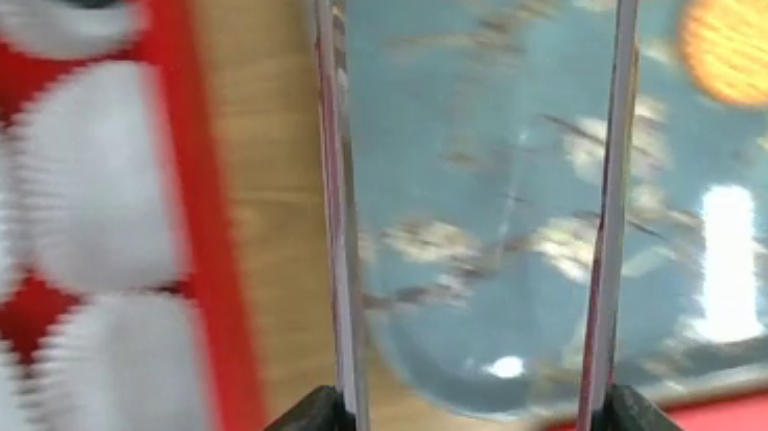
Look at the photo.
Which direction of camera yaw, right or left, would take the orange cookie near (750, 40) farther from the middle of the image?
Answer: left
Is the pixel column number of the orange cookie lower than that of the image's centre column?
Answer: no
